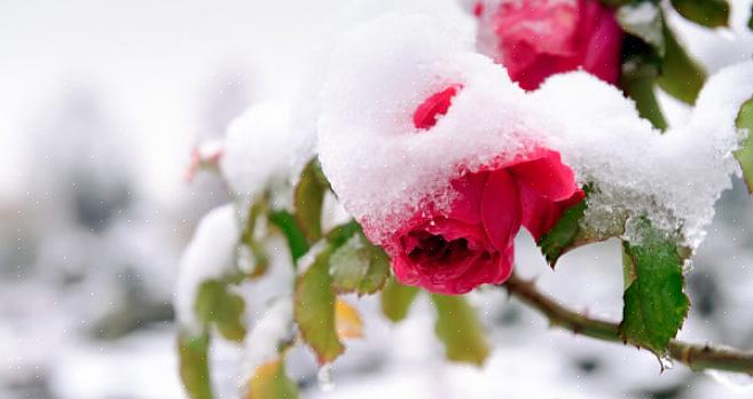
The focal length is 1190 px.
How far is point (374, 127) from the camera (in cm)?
37.5
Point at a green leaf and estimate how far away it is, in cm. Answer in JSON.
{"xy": [652, 288], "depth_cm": 38.9}
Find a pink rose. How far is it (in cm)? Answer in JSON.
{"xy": [479, 216], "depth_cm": 36.2}
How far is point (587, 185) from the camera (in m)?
0.39
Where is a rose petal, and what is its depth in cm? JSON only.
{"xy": [501, 209], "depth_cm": 36.4}
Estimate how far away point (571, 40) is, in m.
0.47
